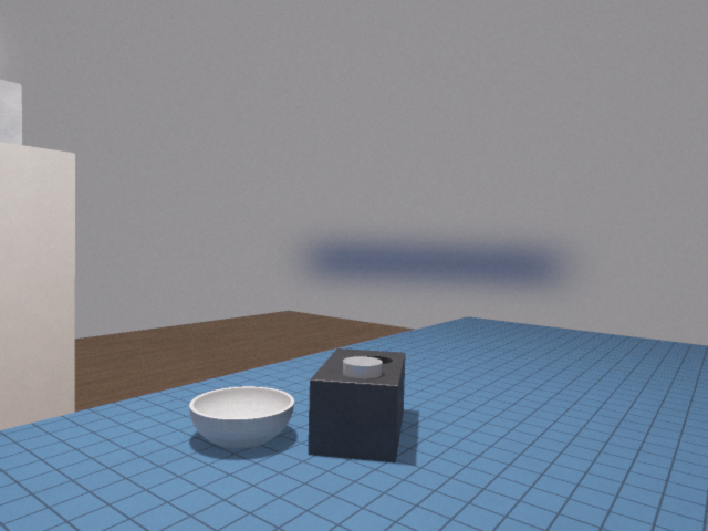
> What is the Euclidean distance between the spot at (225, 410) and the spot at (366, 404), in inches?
6.5
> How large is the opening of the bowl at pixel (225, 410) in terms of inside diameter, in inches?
3.6
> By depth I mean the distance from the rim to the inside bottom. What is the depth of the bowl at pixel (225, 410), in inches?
1.1
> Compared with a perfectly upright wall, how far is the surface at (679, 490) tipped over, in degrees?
90
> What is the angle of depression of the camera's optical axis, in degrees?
3
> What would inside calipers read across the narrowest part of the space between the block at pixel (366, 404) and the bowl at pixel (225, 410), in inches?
0.9
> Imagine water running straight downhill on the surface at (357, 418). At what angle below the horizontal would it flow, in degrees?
90
